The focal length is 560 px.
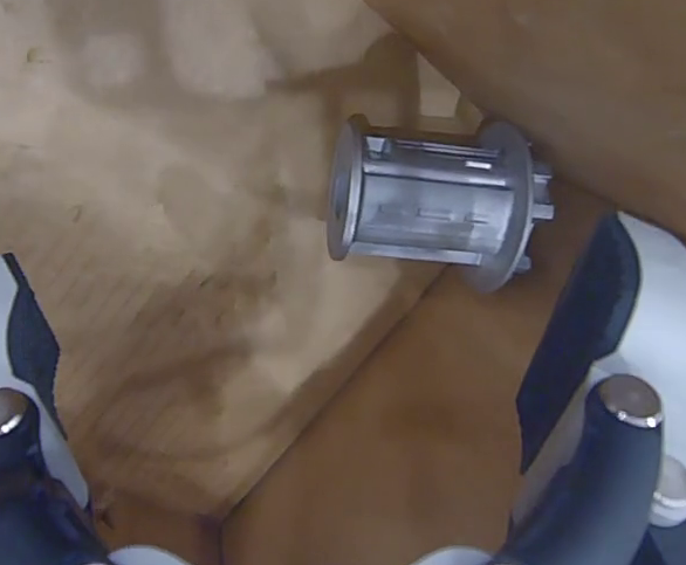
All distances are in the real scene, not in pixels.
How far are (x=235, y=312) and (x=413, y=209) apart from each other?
0.087m

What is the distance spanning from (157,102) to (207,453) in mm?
149

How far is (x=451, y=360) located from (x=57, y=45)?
6.74 inches

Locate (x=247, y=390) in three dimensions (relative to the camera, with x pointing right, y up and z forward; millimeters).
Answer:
(-40, -47, 242)

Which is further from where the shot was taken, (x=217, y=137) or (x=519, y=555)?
(x=217, y=137)

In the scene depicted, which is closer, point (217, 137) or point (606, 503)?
point (606, 503)

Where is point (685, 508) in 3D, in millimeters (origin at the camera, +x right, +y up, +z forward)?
(45, -30, 78)

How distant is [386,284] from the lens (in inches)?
9.21

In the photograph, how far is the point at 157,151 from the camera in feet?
0.624

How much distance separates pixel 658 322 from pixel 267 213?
0.492 feet

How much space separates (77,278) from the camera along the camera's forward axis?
20.5cm

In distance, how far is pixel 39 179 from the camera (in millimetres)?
186

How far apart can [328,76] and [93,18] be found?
79 mm

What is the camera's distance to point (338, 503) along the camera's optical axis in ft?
0.727

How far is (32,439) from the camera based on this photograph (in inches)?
3.32

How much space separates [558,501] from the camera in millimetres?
73

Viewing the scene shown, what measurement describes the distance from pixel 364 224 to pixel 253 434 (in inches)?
4.75

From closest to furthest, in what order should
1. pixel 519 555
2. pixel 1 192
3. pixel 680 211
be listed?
pixel 519 555 → pixel 680 211 → pixel 1 192

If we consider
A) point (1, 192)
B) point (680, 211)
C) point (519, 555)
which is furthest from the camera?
point (1, 192)

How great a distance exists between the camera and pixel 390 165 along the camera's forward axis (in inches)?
6.85

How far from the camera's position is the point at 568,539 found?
70 mm

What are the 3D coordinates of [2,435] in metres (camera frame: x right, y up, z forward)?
(-0.049, -0.023, 0.083)

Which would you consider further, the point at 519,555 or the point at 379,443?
the point at 379,443
